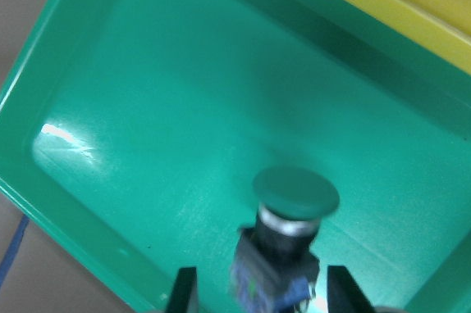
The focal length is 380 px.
the green button at (317, 197) L/R = right
Gripper-view vertical move to the green button at (317, 197) = up
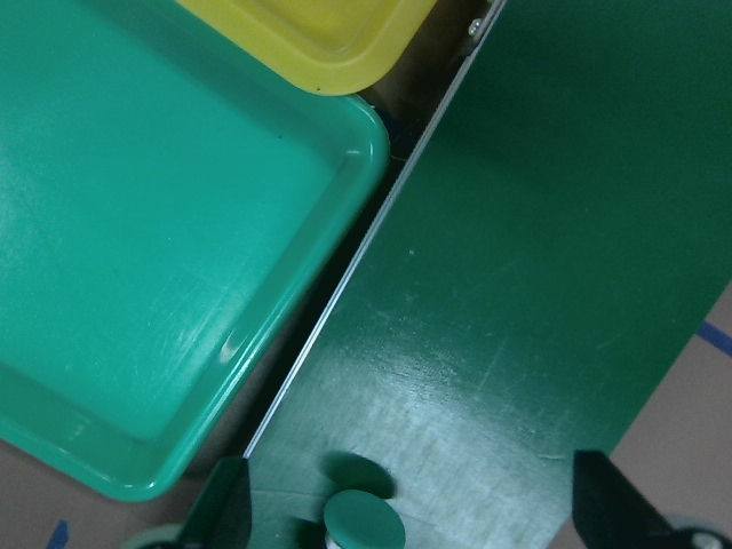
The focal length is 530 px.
the green button at (361, 520) L/R = left
Gripper-view vertical move to the green button at (361, 520) = down
